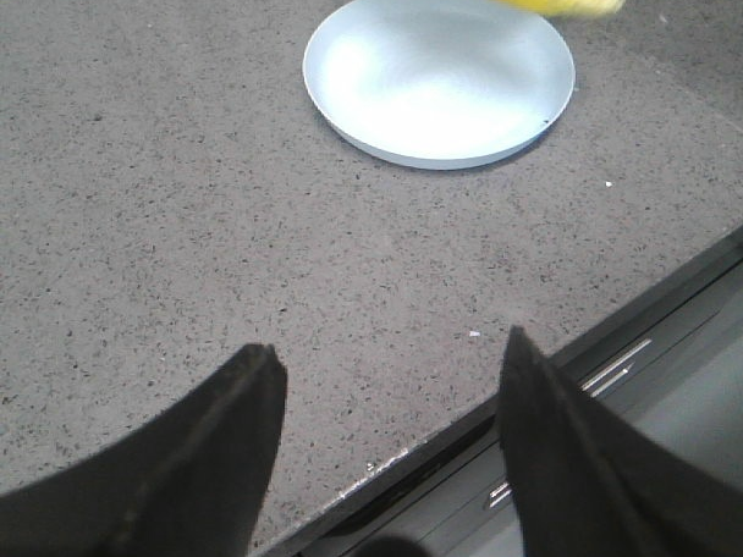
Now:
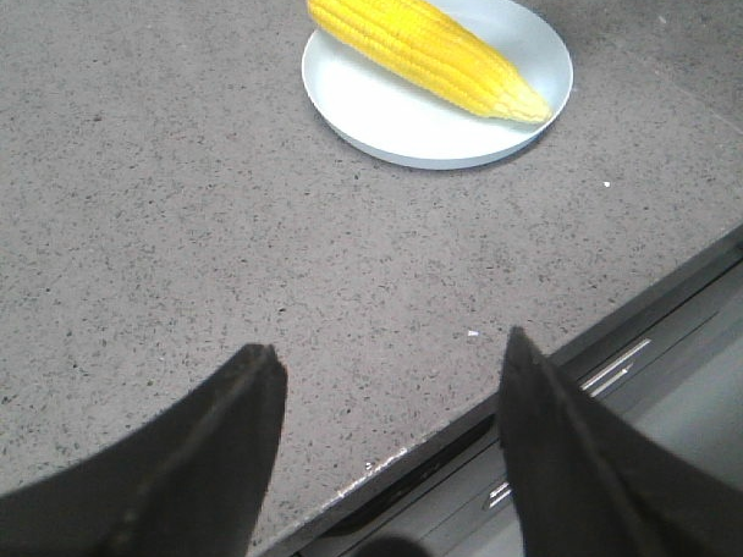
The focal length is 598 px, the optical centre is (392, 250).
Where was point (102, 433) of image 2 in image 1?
[102, 433]
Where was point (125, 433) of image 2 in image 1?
[125, 433]
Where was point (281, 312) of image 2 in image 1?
[282, 312]
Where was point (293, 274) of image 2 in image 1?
[294, 274]
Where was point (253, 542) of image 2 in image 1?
[254, 543]
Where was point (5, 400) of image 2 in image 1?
[5, 400]
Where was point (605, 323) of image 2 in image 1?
[607, 323]
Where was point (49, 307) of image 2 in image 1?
[50, 307]
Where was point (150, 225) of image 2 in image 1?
[151, 225]
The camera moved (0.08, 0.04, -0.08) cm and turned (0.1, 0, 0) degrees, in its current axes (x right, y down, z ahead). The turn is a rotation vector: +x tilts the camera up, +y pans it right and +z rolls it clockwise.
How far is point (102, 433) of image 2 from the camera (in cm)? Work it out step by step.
In image 1: (102, 433)
Lens distortion: small
With the camera's turn undone = (102, 433) rotated by (-0.1, 0, 0) degrees = (102, 434)
Parallax in y = 434 − 433 = 1 px, too small to triangulate
Depth ≈ 28.3 cm
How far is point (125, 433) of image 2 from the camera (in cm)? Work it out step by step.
In image 1: (125, 433)
Lens distortion: small
With the camera's turn undone = (125, 433) rotated by (-0.1, 0, 0) degrees = (125, 434)
Parallax in y = 434 − 433 = 1 px, too small to triangulate
Depth ≈ 28.3 cm
